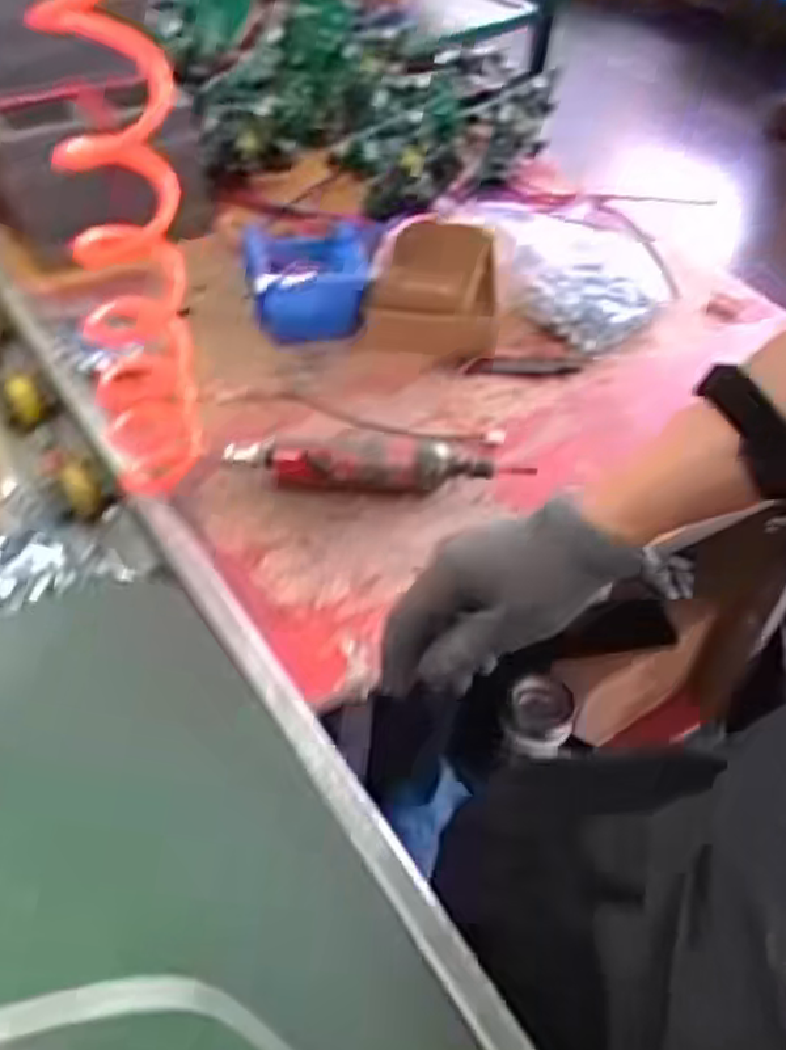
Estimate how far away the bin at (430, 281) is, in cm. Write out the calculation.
Edges: (434, 216), (434, 360)
True size ≈ 15.0 cm
Size in pixels = 360 − 216 = 144 px
Focal length ≈ 990 px
Depth = focal length × true size / size in pixels = 990 × 15.0 / 144 = 103.1 cm
